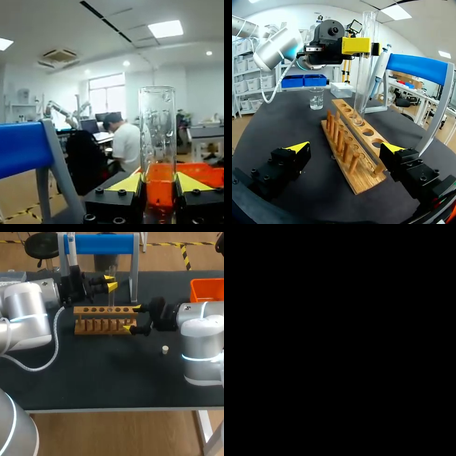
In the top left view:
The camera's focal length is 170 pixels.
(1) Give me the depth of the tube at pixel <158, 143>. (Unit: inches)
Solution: 3.3 inches
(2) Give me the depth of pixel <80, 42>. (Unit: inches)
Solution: 134.5 inches
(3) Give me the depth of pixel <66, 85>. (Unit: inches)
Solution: 228.2 inches
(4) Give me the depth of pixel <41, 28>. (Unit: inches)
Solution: 104.2 inches
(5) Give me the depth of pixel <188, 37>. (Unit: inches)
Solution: 125.3 inches
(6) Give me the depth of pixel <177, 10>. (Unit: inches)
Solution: 87.2 inches
